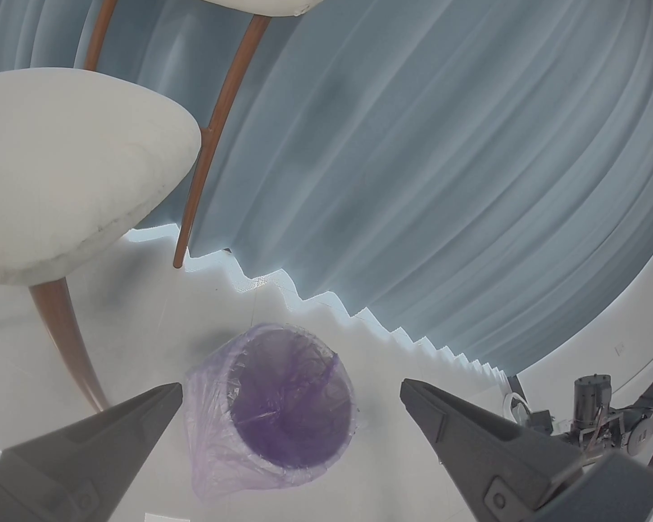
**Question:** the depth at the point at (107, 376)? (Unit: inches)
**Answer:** 11.8 in

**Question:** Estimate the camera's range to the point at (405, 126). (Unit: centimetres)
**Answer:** 48.8 cm

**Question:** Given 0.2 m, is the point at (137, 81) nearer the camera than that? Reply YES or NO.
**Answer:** NO

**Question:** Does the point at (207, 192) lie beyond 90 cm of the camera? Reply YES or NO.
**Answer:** NO

